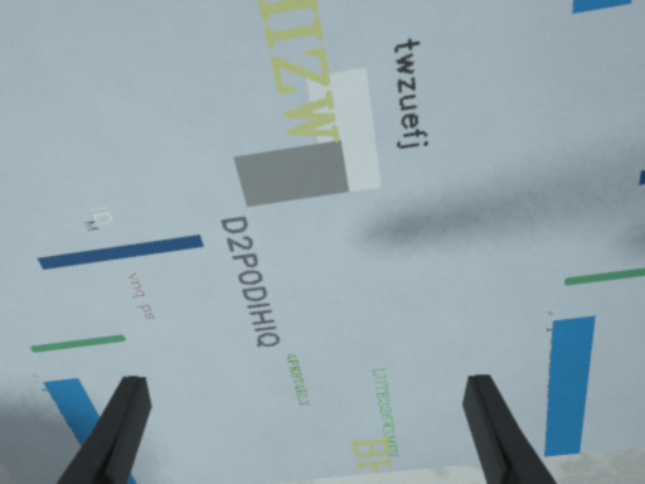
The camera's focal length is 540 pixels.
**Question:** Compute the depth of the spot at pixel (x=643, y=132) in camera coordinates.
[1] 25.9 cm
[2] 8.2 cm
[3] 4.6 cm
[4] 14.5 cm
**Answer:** 4

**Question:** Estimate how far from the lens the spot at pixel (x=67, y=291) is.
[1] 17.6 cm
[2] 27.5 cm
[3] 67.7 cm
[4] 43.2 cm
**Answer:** 1

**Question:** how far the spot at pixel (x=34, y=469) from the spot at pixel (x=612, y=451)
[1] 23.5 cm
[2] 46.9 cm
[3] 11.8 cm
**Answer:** 1

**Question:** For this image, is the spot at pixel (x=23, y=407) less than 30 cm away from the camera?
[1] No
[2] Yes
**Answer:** 2

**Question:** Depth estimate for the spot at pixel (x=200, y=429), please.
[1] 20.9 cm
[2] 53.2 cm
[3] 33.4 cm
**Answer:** 1

